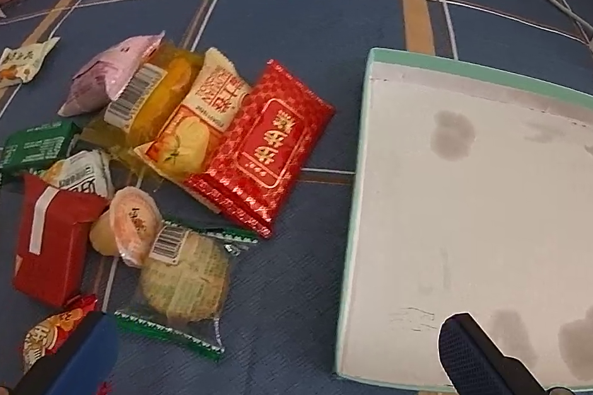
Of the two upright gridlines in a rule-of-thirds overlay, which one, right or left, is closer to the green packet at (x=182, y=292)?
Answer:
left
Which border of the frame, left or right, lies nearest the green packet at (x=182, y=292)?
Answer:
left
